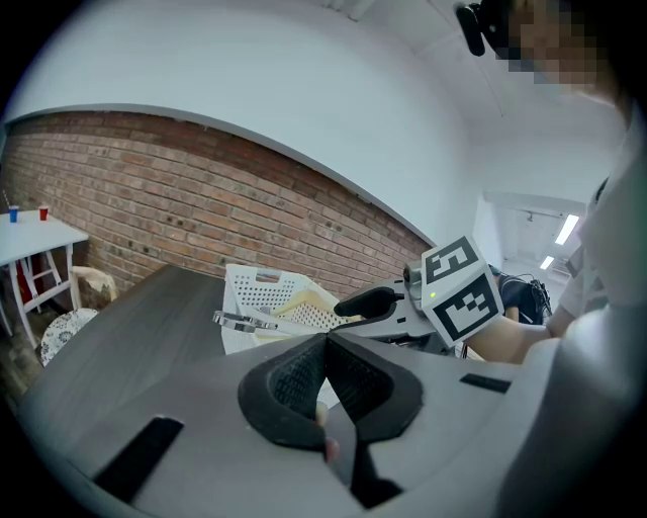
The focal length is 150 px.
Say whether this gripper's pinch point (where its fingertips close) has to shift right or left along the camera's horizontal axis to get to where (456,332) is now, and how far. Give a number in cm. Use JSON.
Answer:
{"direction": "right", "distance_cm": 11.0}

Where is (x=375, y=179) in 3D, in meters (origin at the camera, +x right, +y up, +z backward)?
(0.275, 0.427, -0.752)

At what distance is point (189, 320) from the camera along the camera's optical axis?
1.151 ft

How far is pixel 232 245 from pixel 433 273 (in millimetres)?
786

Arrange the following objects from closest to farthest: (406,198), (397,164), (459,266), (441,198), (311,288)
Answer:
(459,266) → (311,288) → (397,164) → (406,198) → (441,198)

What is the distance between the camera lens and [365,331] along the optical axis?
159 millimetres

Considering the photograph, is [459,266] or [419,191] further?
[419,191]

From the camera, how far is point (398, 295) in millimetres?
182

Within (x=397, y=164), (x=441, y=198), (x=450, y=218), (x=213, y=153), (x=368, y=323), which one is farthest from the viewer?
(x=450, y=218)

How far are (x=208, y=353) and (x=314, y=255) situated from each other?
26.59 inches

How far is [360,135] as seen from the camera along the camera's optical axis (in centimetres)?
65.1

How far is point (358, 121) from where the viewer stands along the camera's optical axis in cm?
62.6

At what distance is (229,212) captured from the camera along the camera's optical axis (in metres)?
0.639

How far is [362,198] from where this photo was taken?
2.971 feet

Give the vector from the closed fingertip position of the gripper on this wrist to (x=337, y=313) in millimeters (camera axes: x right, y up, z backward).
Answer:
(11, -33, -121)

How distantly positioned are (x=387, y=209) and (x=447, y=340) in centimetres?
90.4

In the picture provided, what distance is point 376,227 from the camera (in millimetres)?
1002

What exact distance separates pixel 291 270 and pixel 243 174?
551mm

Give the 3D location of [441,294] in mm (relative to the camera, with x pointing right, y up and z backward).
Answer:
(93, -29, -103)

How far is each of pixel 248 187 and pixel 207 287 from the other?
1.611 ft

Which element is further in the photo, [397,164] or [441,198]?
[441,198]

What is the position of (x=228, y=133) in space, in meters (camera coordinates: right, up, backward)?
(-0.453, 0.594, -0.531)

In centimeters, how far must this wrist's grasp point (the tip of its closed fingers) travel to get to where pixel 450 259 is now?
12.5

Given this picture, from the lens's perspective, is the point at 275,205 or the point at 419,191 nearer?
the point at 275,205

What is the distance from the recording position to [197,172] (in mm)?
527

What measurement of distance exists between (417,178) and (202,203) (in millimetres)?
1253

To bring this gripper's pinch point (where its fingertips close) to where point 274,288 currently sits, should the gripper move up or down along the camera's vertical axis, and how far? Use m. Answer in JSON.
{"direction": "down", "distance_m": 0.042}
